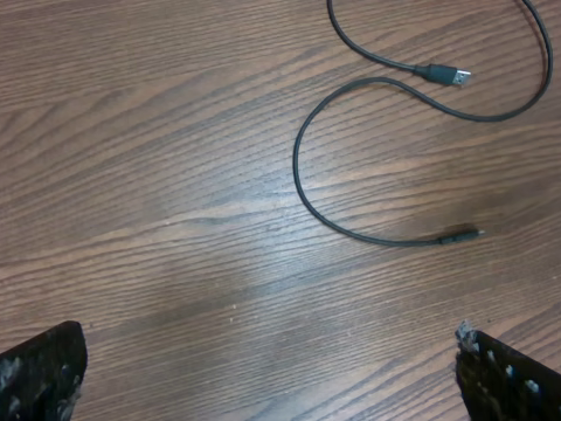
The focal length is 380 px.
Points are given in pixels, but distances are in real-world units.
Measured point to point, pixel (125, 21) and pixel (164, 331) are 27.1 centimetres apart.
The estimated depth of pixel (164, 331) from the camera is 30.2 centimetres.
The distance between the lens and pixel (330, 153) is 33.7 centimetres.
